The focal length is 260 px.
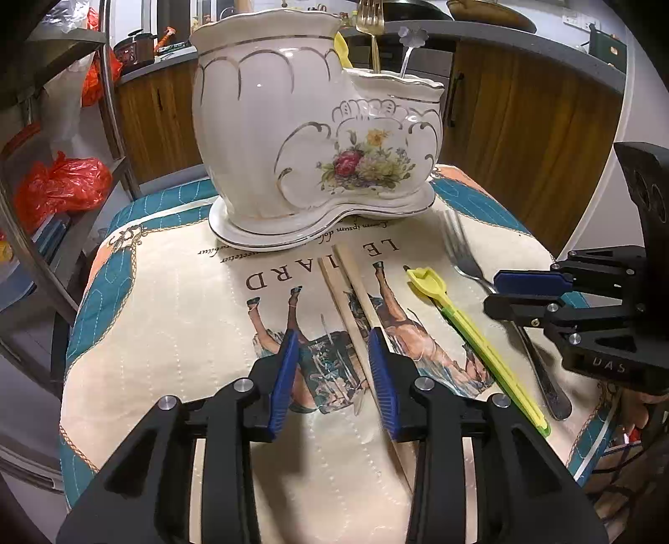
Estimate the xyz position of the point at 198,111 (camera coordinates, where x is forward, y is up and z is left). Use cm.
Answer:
(10.1, 8.4, 6.9)

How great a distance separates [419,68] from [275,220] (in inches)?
27.47

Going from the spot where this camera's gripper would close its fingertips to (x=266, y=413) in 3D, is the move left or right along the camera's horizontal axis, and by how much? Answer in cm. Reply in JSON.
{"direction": "left", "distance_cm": 1.9}

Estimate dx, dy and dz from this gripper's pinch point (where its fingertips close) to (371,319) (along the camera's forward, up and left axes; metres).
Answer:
(0.010, 0.010, -0.023)

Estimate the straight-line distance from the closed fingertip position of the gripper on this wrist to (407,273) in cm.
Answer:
6.7

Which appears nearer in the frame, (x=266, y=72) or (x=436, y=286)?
(x=266, y=72)

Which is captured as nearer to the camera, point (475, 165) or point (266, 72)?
point (266, 72)

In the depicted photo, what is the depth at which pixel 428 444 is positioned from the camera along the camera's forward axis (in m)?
0.052

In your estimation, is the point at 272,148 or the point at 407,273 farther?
the point at 407,273

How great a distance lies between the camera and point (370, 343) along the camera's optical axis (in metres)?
0.117

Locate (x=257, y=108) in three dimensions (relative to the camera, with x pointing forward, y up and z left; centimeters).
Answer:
(9.5, 7.4, 3.3)

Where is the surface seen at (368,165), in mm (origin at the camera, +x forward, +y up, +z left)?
(150, 68, -23)

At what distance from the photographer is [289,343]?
0.350 feet

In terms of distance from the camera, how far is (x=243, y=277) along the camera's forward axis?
0.160 m

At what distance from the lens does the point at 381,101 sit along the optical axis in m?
0.125

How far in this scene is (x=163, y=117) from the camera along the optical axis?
0.976 meters

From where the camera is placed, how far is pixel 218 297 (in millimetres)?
149

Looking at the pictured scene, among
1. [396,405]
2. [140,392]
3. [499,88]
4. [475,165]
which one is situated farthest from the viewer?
[475,165]

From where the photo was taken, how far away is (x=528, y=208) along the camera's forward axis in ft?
1.319

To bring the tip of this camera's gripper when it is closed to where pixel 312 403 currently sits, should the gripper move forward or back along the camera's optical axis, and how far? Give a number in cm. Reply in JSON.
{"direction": "back", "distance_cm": 2.1}

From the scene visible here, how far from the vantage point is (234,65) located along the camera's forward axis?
0.266 feet

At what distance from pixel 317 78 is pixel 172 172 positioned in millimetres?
1555

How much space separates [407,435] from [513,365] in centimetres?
10.4

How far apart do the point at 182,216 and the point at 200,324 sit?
118 millimetres

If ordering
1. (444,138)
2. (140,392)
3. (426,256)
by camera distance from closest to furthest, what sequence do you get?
(140,392) < (426,256) < (444,138)

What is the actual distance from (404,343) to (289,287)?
0.250 ft

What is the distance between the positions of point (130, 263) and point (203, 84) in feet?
0.490
